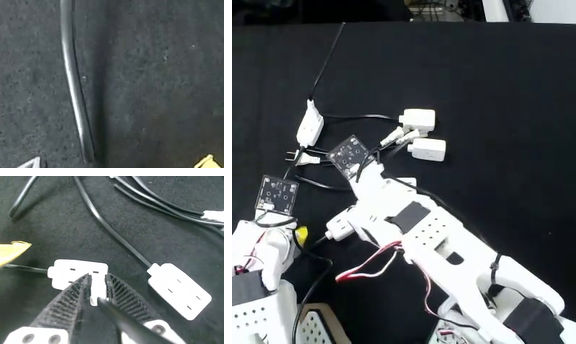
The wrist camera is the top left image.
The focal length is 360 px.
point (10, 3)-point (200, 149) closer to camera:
point (200, 149)
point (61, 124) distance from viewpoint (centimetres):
15
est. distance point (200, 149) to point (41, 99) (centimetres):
7
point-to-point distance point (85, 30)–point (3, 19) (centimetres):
4
